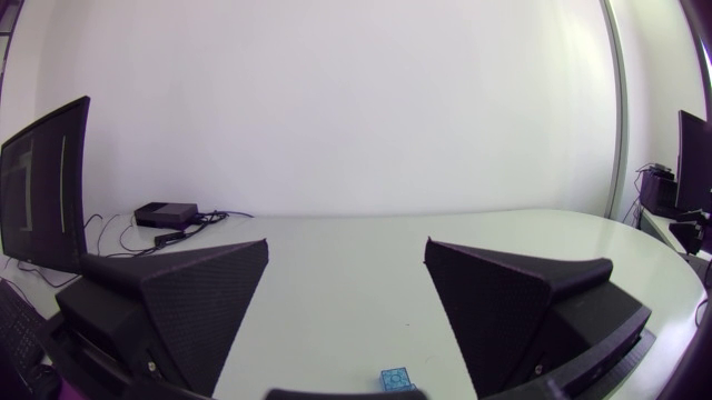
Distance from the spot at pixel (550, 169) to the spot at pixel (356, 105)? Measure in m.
around 0.836 metres

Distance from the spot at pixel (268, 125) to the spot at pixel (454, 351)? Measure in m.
around 0.748 metres

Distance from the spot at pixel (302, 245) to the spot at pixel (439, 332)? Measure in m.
around 0.408 metres

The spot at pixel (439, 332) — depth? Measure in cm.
around 31.8 centimetres

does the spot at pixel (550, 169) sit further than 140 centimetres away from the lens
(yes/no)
no

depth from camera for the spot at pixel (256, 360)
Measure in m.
around 0.270 metres

